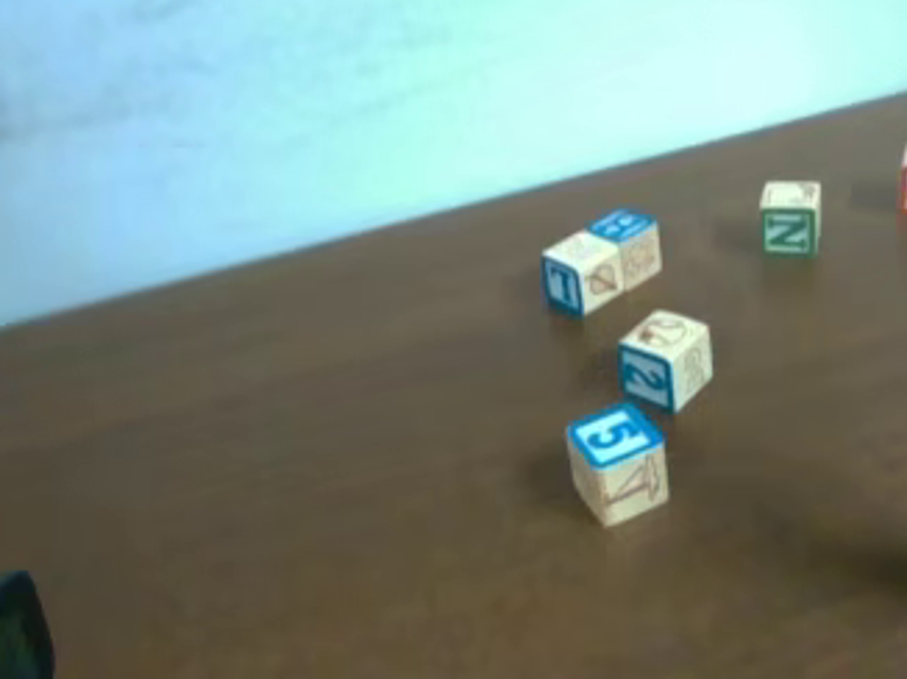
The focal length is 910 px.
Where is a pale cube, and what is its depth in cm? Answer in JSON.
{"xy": [666, 349], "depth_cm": 39.8}
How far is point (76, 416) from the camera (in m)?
0.49
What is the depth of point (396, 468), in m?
0.41
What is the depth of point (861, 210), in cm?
53.5
